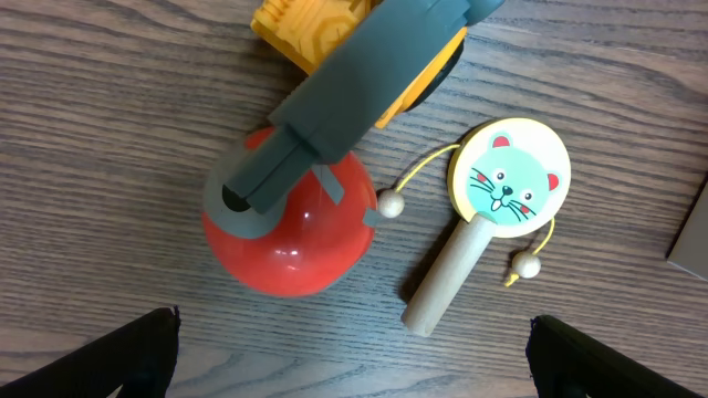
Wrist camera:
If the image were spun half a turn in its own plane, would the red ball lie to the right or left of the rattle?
right
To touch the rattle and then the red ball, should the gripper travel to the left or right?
left
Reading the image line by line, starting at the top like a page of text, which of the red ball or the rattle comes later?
the red ball
